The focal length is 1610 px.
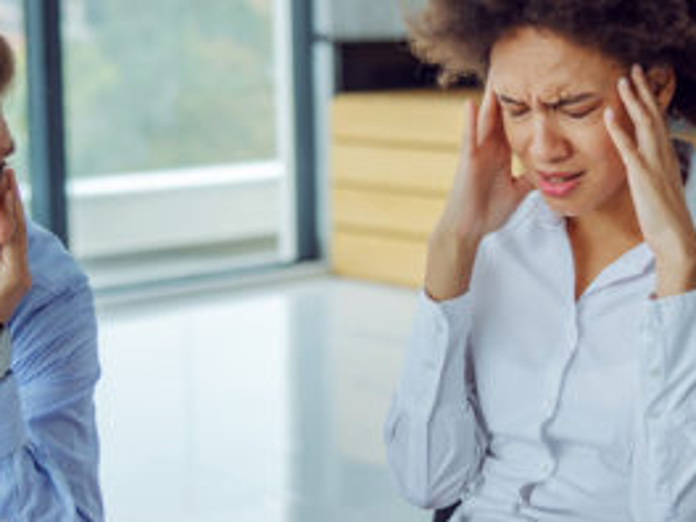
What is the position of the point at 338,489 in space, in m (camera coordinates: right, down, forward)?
(-0.03, 0.62, 4.43)

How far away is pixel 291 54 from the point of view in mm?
7824

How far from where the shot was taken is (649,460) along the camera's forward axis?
183 cm

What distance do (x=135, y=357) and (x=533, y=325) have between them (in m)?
4.09

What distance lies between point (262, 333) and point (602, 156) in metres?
4.41

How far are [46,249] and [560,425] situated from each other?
688 millimetres

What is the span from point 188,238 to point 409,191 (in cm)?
141

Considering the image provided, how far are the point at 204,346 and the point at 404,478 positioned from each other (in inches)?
166

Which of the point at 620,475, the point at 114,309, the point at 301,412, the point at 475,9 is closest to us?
the point at 620,475

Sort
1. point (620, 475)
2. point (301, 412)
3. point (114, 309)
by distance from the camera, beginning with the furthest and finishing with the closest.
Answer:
1. point (114, 309)
2. point (301, 412)
3. point (620, 475)

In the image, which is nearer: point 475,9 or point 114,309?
point 475,9

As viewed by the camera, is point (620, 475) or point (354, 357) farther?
point (354, 357)

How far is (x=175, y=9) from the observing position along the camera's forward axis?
7620 mm

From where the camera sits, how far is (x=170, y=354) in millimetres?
6076

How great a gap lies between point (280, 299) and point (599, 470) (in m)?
5.25

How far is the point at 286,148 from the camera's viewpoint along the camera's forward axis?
7.91 meters

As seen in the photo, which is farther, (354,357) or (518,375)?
(354,357)

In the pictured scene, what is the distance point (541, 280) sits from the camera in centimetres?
210

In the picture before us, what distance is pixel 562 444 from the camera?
1993 millimetres

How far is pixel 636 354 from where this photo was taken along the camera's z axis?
1.98 m

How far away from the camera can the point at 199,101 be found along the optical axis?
7.83 meters

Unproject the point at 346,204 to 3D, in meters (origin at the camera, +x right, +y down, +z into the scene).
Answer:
(-0.01, -0.27, 7.62)

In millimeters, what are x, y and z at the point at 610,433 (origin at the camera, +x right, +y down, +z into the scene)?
(316, 208, 1956)
